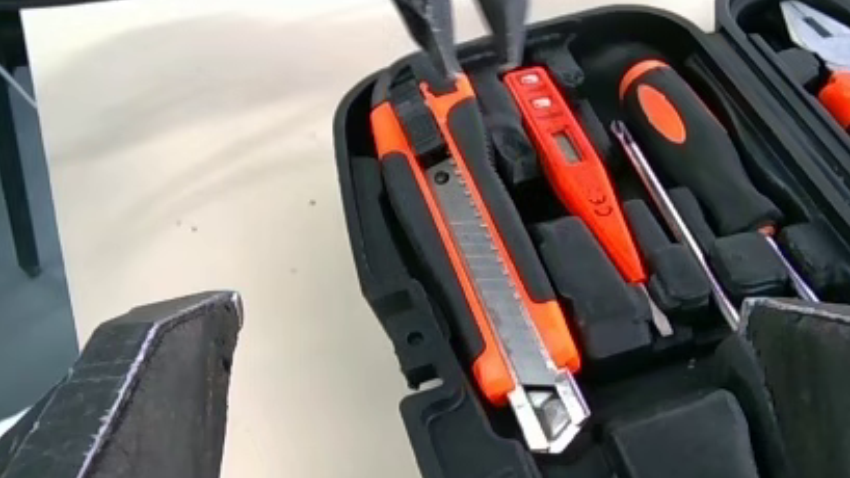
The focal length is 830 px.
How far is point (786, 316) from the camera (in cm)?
9.3
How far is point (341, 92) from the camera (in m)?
0.348
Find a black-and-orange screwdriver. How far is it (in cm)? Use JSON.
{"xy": [686, 142], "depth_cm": 26.9}
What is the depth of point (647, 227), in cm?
25.6
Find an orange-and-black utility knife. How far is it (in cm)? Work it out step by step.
Location: (460, 221)
Edge pixels: (431, 280), (529, 240)
Size in pixels = sqrt((529 - 431)**2 + (280 - 240)**2) = 106 px
Real size ~ 3.1 cm
Distance = focal length * real size / size in pixels = 830 * 3.1 / 106 = 24.3 cm
